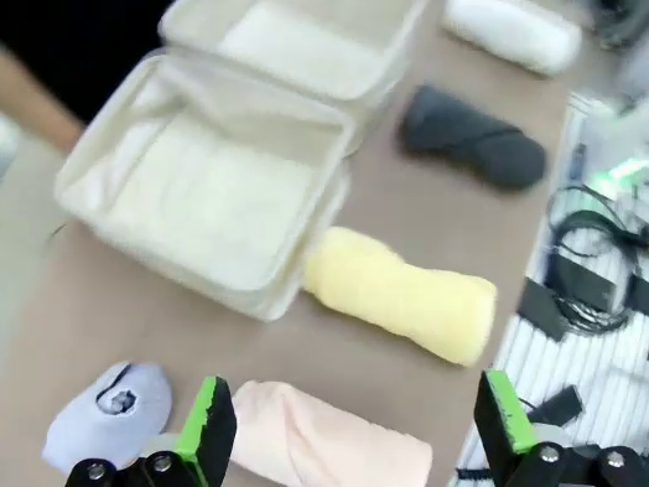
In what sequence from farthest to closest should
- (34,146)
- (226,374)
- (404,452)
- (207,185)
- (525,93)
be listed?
(34,146) > (525,93) > (207,185) > (226,374) > (404,452)

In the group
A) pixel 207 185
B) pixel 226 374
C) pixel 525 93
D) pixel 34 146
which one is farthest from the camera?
pixel 34 146

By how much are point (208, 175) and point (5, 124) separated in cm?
166.2

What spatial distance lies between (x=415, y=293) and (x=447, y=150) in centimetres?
20.6

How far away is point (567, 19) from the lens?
723 mm

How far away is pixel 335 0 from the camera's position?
0.602 metres

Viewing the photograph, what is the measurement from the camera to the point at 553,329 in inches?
26.69

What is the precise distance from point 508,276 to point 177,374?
0.437 metres

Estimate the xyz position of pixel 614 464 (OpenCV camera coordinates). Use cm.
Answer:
(6.8, 5.1, 8.0)

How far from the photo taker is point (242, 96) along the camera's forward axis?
1.627 feet

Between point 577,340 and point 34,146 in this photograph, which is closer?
point 577,340

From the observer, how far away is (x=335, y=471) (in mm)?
408

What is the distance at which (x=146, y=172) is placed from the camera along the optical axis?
56.5cm

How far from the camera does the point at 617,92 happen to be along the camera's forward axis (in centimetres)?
182.7

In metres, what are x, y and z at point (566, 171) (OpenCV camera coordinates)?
(0.466, -0.144, 0.776)

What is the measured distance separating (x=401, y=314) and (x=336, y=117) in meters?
0.221

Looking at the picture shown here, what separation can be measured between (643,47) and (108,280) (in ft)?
7.893

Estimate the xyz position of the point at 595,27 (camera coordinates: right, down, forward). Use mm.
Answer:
(1450, -1196, 1931)

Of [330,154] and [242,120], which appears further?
[242,120]

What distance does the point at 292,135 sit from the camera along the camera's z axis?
0.525m

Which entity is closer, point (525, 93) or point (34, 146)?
point (525, 93)

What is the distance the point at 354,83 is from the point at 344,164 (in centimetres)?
13.6

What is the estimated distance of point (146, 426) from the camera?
1.434 feet
